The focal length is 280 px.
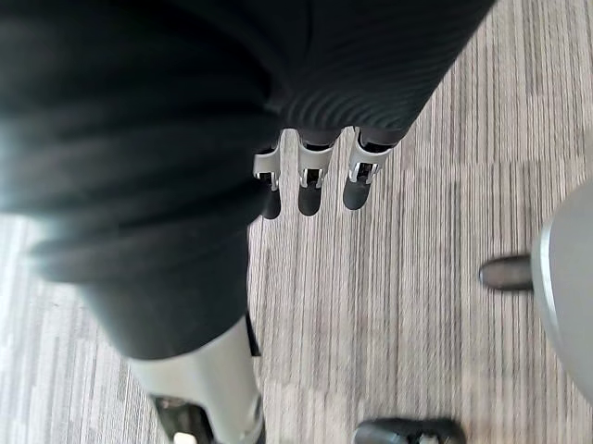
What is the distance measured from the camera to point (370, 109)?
80 millimetres

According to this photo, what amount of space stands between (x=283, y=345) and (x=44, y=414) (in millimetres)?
966

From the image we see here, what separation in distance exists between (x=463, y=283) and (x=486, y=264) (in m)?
0.051

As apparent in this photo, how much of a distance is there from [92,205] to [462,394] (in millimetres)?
629

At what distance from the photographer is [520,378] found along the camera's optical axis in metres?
0.461

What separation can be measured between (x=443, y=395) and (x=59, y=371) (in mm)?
1141

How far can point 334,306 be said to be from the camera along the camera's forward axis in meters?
0.596

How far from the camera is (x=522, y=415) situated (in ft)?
1.486

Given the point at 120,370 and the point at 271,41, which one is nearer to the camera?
the point at 271,41

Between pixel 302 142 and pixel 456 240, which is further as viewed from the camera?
pixel 456 240

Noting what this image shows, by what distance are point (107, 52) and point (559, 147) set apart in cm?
66.5

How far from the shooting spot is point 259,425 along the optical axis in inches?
2.74

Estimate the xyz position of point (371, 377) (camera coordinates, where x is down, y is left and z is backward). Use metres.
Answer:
(0.286, -0.162, -0.554)

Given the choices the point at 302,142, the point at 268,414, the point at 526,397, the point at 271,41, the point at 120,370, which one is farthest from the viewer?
the point at 120,370

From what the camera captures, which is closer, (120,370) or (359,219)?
(359,219)

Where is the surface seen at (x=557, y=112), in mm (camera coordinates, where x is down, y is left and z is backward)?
(-210, -466, -480)

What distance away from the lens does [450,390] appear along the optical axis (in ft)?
1.637

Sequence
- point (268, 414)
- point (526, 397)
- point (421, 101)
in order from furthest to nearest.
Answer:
point (268, 414) → point (526, 397) → point (421, 101)

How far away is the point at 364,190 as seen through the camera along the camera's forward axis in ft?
0.565

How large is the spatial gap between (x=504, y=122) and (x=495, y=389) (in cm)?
47.1

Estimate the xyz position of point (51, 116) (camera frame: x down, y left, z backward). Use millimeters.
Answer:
(-16, 32, -38)

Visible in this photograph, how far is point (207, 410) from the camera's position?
59 mm

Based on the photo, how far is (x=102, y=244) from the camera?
46 millimetres
